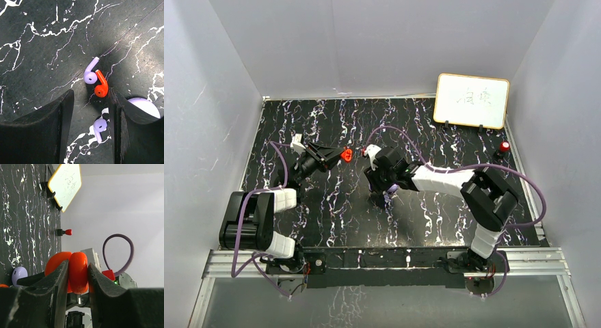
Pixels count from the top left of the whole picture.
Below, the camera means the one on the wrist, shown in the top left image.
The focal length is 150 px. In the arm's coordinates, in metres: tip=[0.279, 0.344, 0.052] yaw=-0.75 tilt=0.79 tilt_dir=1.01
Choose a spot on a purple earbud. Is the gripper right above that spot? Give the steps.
Purple earbud: pixel (90, 73)
Where the gripper would land: (95, 87)
Error right in the picture ≈ -0.006 m
Error up in the picture ≈ 0.016 m
Picture right, in the arm's axes = (cos(yaw), sin(yaw)) = (cos(-0.75), sin(-0.75)) = (0.732, -0.682)
Picture up, in the arm's axes = (-sin(yaw), cos(yaw)) = (0.682, 0.732)
Move = error right × picture right + error up × picture up = -0.006 × (0.732, -0.682) + 0.016 × (0.682, 0.732) = (0.007, 0.016) m
New position = tip + move = (0.279, 0.344) + (0.007, 0.016) = (0.286, 0.360) m
Length of the move = √(0.007² + 0.016²) = 0.017 m
Lined up (within 0.02 m)? 0.017 < 0.02, so yes
